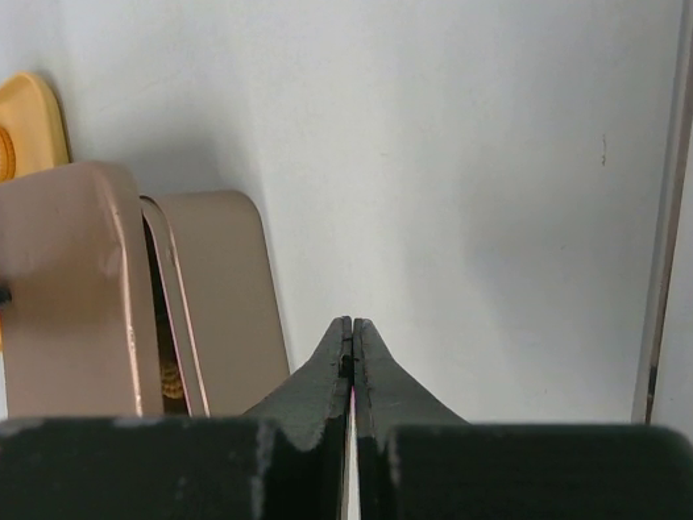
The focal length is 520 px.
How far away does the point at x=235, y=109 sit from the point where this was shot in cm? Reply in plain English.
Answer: Estimated at 25.5 cm.
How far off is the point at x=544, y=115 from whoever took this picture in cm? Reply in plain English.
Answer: 16.5 cm, roughly.
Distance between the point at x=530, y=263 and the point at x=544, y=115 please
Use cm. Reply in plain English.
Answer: Best guess: 4.9 cm.
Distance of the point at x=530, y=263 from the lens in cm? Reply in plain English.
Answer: I'd estimate 17.5 cm.
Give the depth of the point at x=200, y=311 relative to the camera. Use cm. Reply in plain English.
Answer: Its depth is about 22.5 cm.
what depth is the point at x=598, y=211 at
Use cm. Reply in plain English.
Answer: That's 15.9 cm.
